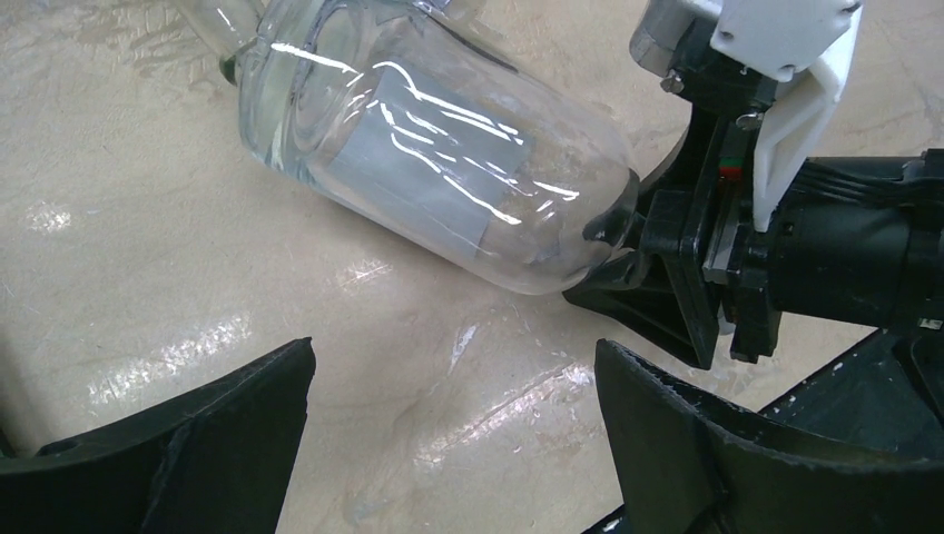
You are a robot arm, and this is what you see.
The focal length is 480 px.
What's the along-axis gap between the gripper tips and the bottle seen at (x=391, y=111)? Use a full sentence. Along the gripper's pointing direction, the bottle seen at (x=391, y=111) lies ahead of the fingertips by 96 millimetres.
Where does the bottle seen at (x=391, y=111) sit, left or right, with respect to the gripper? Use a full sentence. Compared with the jaws, the bottle seen at (x=391, y=111) is off to the left.
